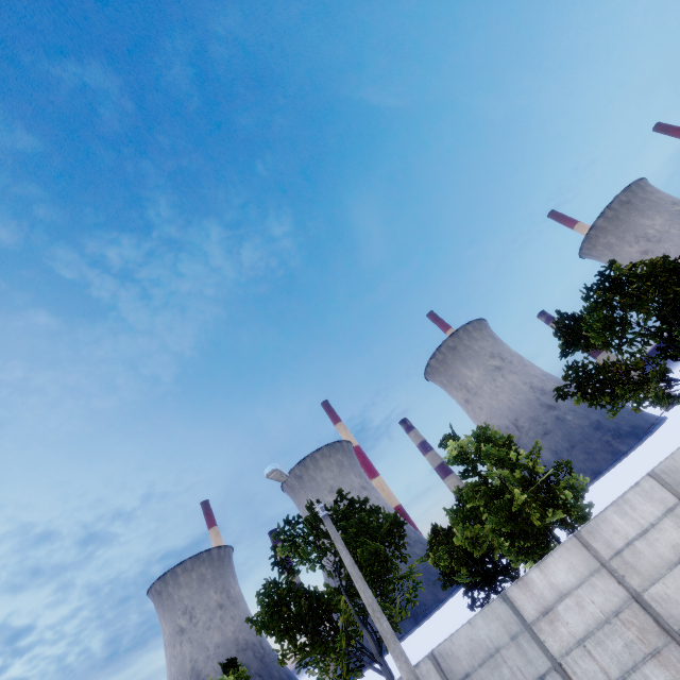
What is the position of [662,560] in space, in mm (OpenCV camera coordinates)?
(8958, 6125, 9445)

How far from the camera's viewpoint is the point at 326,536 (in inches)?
599

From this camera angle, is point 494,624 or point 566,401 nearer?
point 494,624

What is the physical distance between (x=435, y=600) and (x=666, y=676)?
245 ft

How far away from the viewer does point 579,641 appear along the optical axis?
9.38 meters

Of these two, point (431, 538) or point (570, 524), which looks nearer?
point (570, 524)

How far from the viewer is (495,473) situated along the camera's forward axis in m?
13.1

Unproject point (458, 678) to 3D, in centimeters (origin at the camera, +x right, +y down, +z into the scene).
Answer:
(348, 994, 998)

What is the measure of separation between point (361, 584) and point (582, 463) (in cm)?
7417

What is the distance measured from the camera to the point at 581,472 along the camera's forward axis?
215 ft

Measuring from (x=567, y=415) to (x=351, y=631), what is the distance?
74.6 metres

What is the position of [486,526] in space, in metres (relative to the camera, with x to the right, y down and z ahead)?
(6.59, 8.41, 15.34)

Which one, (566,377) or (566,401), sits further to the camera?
(566,401)

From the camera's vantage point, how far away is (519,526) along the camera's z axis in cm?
1088

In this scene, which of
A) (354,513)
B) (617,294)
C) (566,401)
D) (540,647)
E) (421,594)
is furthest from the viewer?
(566,401)

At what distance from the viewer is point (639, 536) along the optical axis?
9.83 meters

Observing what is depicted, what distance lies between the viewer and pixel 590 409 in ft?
238

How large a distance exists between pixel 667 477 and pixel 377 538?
10678 mm

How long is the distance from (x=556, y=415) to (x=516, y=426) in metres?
8.36

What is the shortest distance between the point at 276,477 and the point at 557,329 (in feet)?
52.0

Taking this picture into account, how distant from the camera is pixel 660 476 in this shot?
402 inches

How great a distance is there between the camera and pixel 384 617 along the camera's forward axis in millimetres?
10203

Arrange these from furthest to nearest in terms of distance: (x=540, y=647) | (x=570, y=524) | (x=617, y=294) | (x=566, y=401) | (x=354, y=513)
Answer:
(x=566, y=401), (x=354, y=513), (x=617, y=294), (x=570, y=524), (x=540, y=647)
